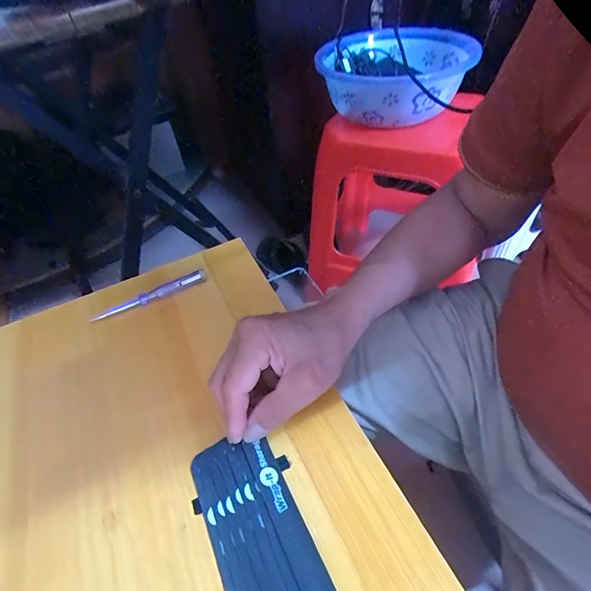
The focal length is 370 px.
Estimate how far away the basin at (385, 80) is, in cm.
73.3
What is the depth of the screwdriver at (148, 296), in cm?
38.9
